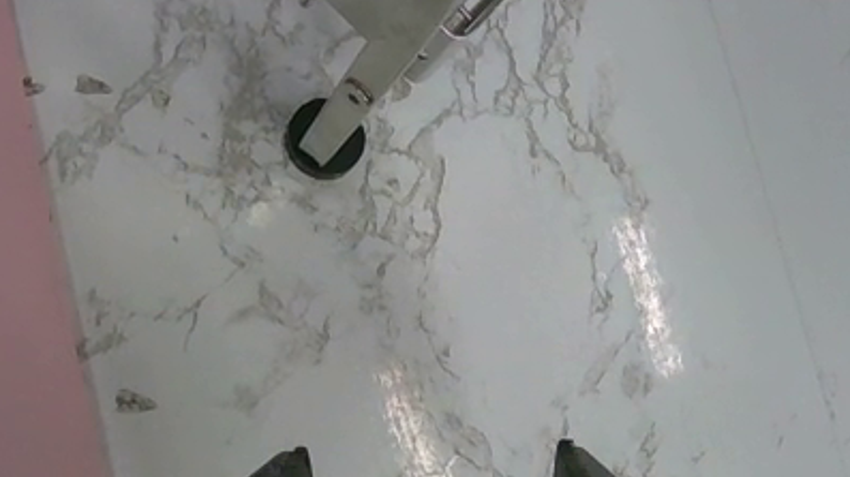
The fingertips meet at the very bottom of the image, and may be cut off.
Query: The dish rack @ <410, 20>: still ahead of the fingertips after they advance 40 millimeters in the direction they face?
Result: Yes
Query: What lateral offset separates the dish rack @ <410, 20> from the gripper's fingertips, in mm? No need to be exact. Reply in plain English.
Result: In the left-right direction, the dish rack @ <410, 20> is displaced from the claw by 4 millimeters left.
